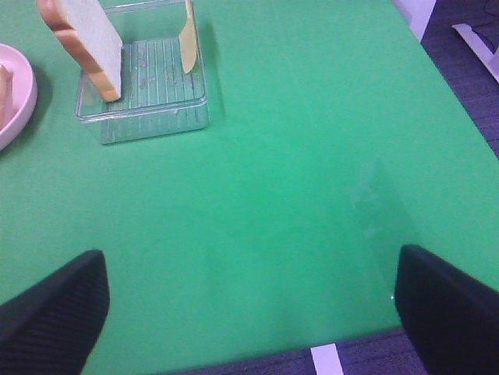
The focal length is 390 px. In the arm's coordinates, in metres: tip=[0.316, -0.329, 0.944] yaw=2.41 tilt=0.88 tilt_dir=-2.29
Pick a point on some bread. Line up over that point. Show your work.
Bread: at (86, 43)
Going straight down, the gripper lands at: (247, 347)
Error right in the image ≈ -0.163 m
Error up in the image ≈ 0.281 m
Image right, in the arm's axes = (cos(yaw), sin(yaw)) = (cos(2.41), sin(2.41)) = (-0.744, 0.668)
Image up, in the arm's axes = (-sin(yaw), cos(yaw)) = (-0.668, -0.744)
Move = error right * image right + error up * image up = -0.163 * (-0.744, 0.668) + 0.281 * (-0.668, -0.744) = (-0.066, -0.318) m
Target = tip + move = (0.316, -0.329) + (-0.066, -0.318) = (0.250, -0.647) m
Length of the move = sqrt((-0.066)^2 + (-0.318)^2) = 0.325 m
Lined up before moving (within 0.02 m)? 0.325 >= 0.02, so no
